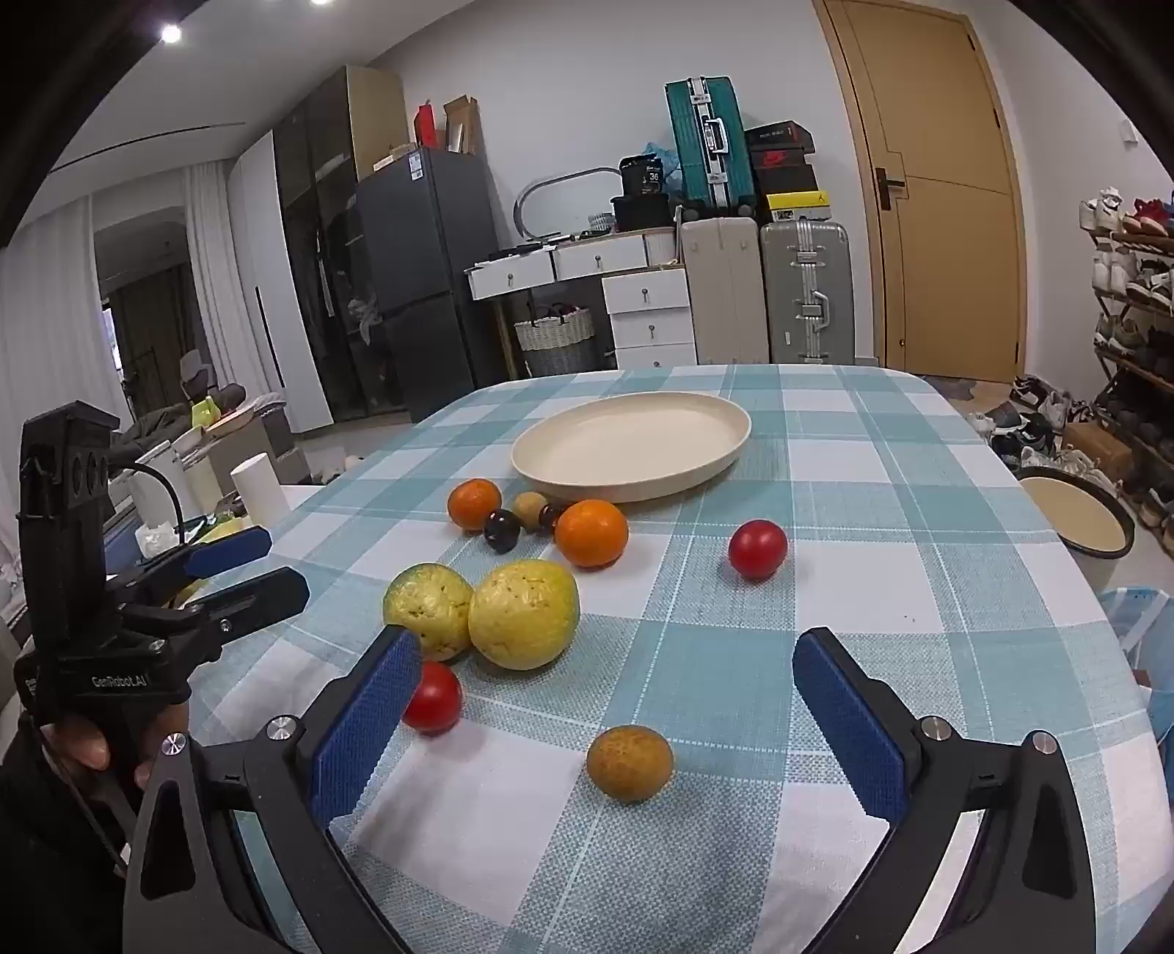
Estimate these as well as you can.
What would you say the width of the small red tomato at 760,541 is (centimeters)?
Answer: 3.2
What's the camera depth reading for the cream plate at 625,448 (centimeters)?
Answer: 39.4
